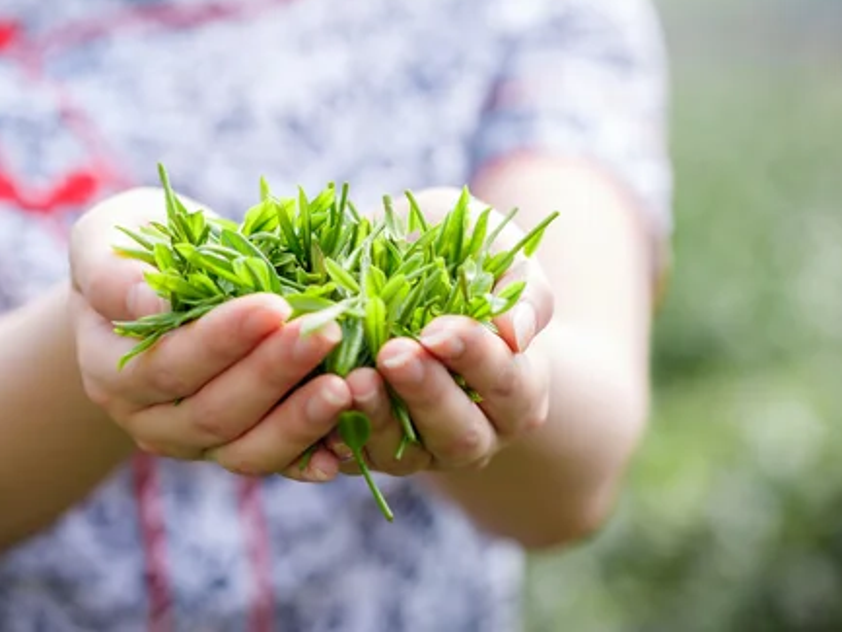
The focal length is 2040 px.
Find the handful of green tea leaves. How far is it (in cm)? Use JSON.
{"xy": [333, 279], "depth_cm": 71.9}
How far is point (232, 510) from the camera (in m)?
1.003
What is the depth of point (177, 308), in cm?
72.6
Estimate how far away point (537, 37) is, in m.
1.068
